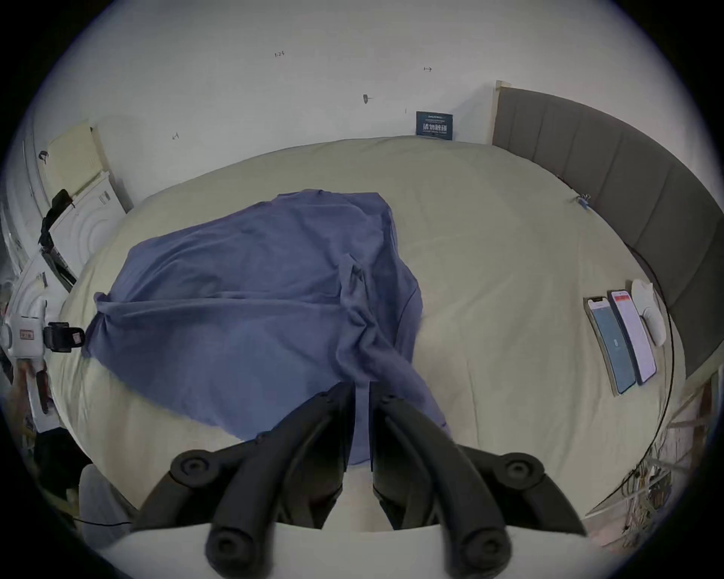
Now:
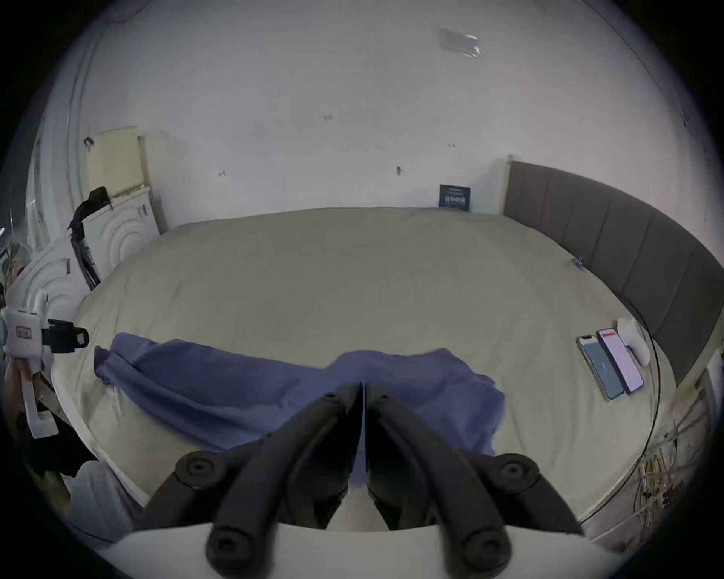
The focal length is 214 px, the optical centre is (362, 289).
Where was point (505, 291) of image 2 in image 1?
[489, 229]
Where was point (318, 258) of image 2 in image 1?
[254, 205]
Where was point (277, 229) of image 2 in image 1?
[226, 181]
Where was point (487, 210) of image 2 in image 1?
[473, 139]
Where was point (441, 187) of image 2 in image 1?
[418, 114]
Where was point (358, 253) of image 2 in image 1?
[299, 191]
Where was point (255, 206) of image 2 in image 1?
[213, 161]
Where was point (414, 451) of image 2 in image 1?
on the gripper
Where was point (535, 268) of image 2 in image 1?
[530, 202]
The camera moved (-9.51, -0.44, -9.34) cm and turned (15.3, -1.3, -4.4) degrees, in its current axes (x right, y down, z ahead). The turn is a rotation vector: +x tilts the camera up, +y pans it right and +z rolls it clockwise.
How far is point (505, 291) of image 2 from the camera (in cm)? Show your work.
In image 1: (489, 229)
Lens distortion: too large to triangulate
Depth by eye ≈ 37.9 cm
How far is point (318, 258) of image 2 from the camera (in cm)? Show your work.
In image 1: (254, 205)
Lens distortion: too large to triangulate
Depth by eye ≈ 51.2 cm
